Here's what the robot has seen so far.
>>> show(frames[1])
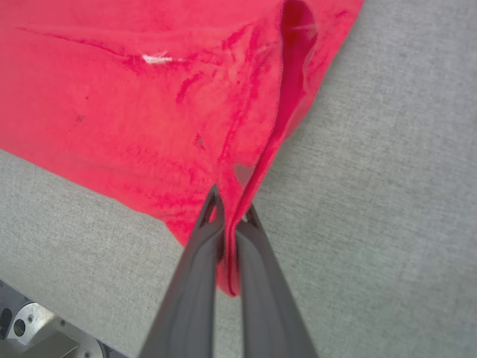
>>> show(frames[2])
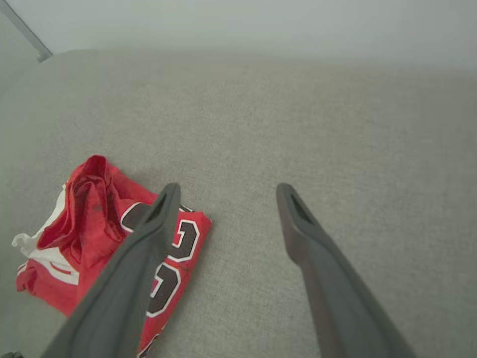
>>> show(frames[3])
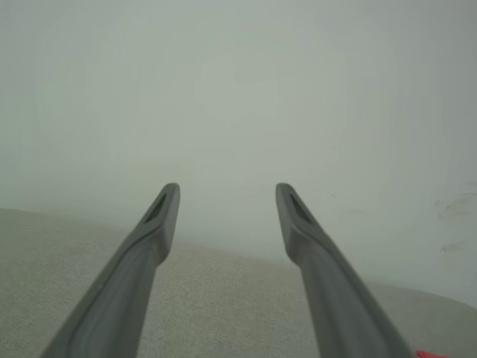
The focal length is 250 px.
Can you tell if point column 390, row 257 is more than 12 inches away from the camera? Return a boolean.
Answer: True
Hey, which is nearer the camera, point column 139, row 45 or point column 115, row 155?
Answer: Point column 139, row 45.
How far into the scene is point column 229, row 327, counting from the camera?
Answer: 11.8 inches.
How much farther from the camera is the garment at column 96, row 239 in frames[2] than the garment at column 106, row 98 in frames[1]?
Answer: 2.2 inches.
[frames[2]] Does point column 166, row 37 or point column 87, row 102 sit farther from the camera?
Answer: Point column 166, row 37.
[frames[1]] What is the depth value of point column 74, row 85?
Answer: 5.9 inches.
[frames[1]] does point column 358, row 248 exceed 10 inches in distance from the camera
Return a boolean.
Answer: False
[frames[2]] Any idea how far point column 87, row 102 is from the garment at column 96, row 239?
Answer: 12.7 inches.
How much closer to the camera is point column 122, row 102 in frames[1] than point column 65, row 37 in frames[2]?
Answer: 24.7 inches.
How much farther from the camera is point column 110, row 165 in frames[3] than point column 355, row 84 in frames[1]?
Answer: 19.9 inches.
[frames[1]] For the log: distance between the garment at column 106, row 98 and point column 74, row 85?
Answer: 1.0 inches.
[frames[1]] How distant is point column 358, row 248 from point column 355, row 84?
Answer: 3.5 inches.
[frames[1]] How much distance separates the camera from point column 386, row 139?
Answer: 5.2 inches.
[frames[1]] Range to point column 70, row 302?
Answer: 6.2 inches.
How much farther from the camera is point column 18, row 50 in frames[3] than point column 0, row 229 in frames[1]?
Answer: 17.7 inches.
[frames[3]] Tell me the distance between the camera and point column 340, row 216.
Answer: 22.0 inches.
